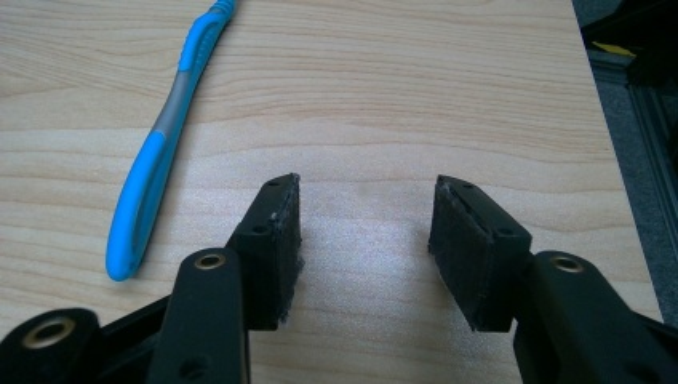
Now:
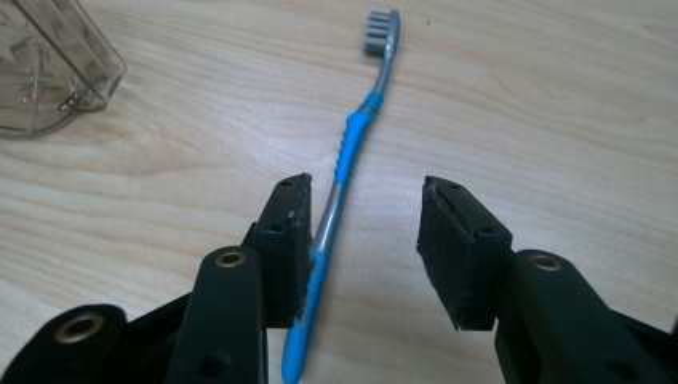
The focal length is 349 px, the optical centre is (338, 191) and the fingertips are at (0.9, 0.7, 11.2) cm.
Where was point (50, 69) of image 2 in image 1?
out of view
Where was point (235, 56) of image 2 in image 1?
out of view
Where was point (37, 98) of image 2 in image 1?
out of view
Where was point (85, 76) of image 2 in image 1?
out of view
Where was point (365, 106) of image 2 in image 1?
[212, 9]
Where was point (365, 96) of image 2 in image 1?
[213, 3]
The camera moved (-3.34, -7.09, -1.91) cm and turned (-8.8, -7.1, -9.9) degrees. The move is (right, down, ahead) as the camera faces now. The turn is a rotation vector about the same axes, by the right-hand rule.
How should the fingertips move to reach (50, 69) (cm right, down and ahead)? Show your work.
In image 1: out of view, so can't triangulate
Depth by eye: about 14.9 cm
Right of the camera = (x - centre x) * depth / focal length = (50 - 338) * 14.9 / 349 = -12.3 cm
Down from the camera = (y - centre y) * depth / focal length = (69 - 191) * 14.9 / 349 = -5.2 cm
Offset = (right, down, depth) - fingertips = (-12.3, -5.2, 14.9) - (0.9, 0.7, 11.2) = (-13.2, -5.9, 3.7) cm
Between the fingers? no
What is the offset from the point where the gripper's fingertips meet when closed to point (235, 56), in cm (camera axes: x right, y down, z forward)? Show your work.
In image 1: out of view, so can't triangulate
Depth by eye: about 19.0 cm
Right of the camera = (x - centre x) * depth / focal length = (235 - 338) * 19.0 / 349 = -5.6 cm
Down from the camera = (y - centre y) * depth / focal length = (56 - 191) * 19.0 / 349 = -7.3 cm
Offset = (right, down, depth) - fingertips = (-5.6, -7.3, 19.0) - (0.9, 0.7, 11.2) = (-6.5, -8.0, 7.8) cm
Between the fingers? no
